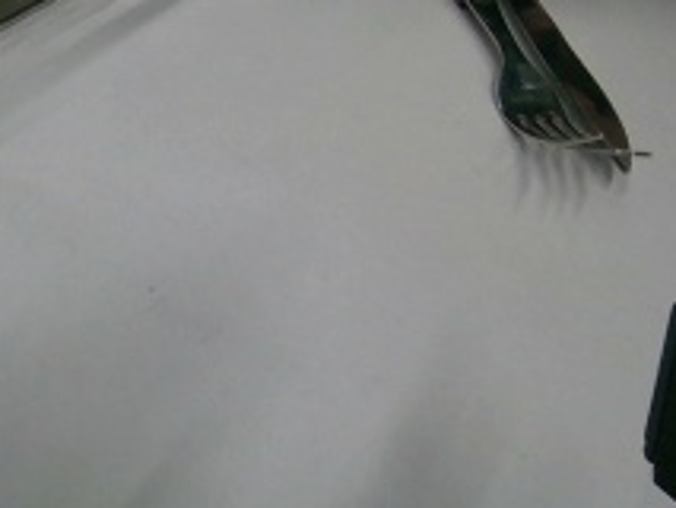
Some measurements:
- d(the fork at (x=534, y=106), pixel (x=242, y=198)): 10.6cm
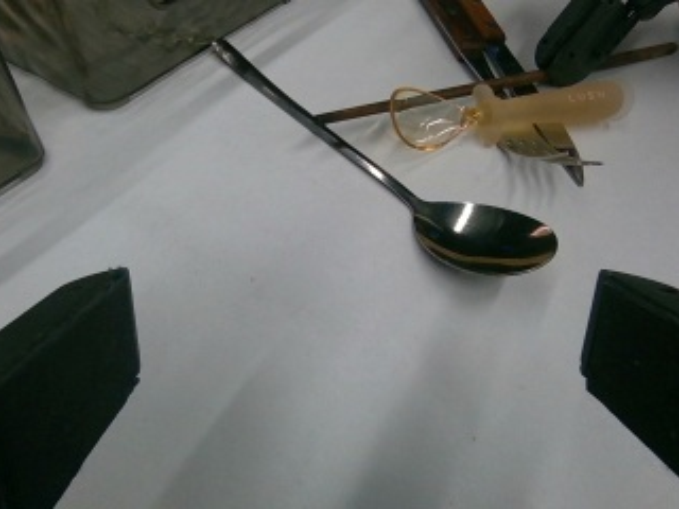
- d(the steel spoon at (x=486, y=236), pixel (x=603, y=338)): 8.3cm
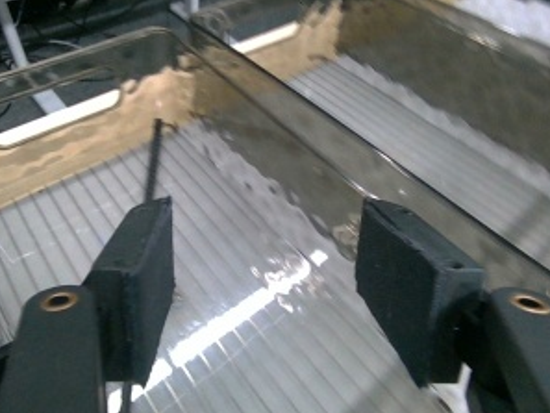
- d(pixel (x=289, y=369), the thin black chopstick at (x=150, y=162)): 15.9cm
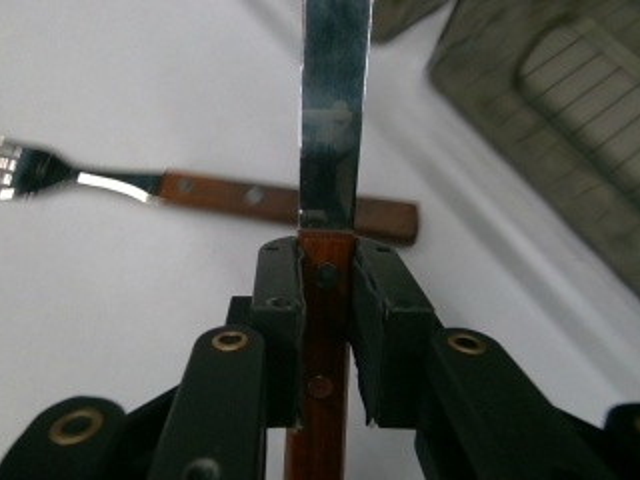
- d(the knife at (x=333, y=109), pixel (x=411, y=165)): 9.8cm
